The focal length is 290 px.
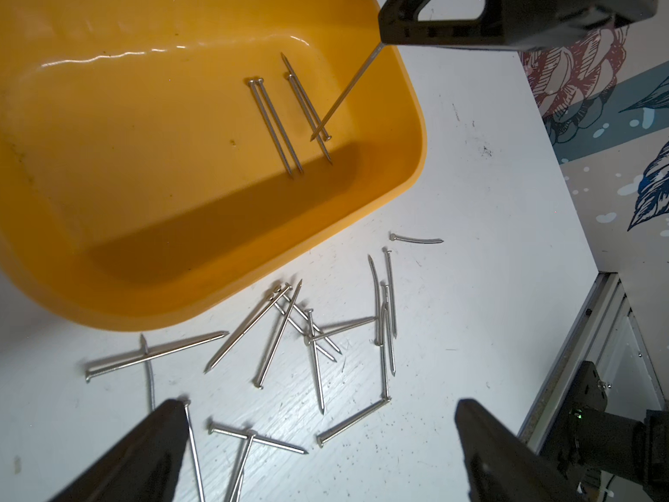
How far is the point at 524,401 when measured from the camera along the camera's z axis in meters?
0.362

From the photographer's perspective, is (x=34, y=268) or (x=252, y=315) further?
(x=252, y=315)

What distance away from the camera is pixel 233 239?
19.7 cm

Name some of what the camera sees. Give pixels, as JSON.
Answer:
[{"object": "single nail", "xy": [345, 92]}]

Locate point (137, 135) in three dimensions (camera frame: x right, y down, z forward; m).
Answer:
(-0.122, -0.066, 0.174)

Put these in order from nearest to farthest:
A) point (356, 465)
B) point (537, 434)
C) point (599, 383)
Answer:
point (356, 465) < point (537, 434) < point (599, 383)

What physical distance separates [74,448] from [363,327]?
19.2 centimetres

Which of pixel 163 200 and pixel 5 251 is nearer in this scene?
pixel 5 251

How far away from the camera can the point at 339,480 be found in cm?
22.1

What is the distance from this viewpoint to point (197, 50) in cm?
19.8

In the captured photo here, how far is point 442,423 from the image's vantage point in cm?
28.4

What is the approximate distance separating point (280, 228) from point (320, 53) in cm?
15.0

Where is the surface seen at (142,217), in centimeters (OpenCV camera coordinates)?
(-11.6, -1.9, 17.0)

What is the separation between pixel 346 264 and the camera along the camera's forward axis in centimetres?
24.8

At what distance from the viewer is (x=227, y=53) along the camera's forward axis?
8.27 inches

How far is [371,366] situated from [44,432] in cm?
20.6

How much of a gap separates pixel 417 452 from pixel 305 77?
1.055 feet

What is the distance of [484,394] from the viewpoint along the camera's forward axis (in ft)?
1.063
